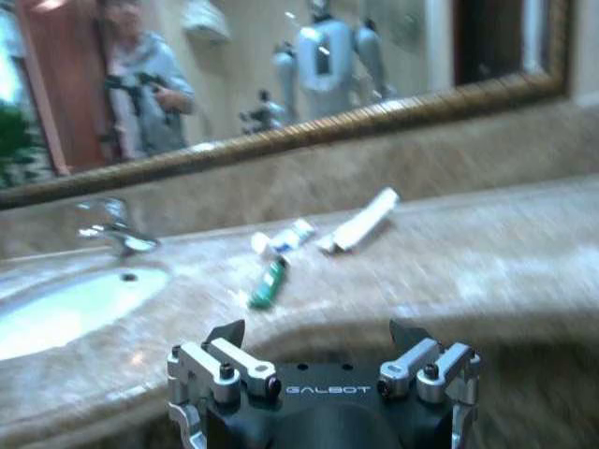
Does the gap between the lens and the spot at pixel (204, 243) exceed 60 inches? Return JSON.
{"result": false}

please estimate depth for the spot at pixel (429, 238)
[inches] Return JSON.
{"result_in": 21.0}

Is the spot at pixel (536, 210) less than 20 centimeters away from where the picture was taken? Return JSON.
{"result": false}

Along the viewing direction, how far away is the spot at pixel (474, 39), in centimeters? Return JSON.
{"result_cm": 155.0}

